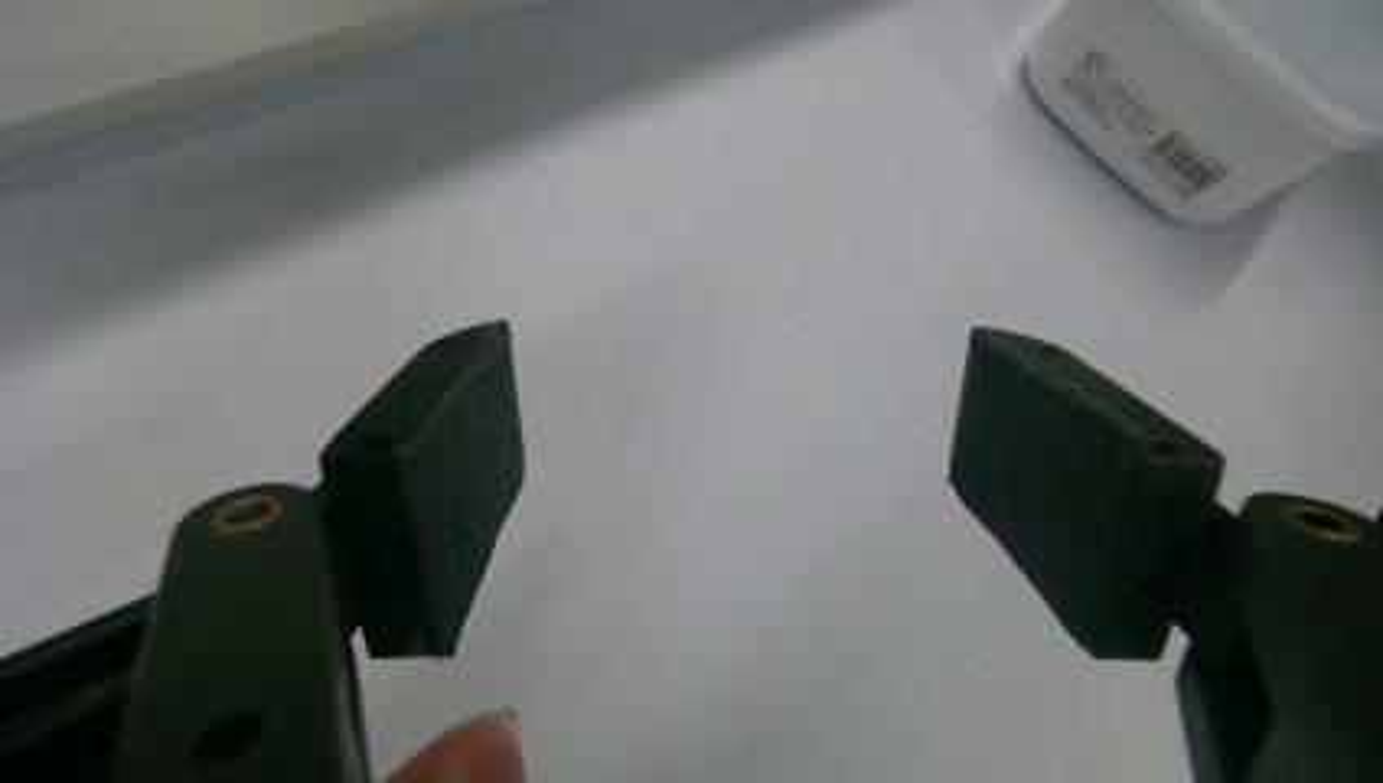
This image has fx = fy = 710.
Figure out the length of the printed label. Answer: About 6.9 cm
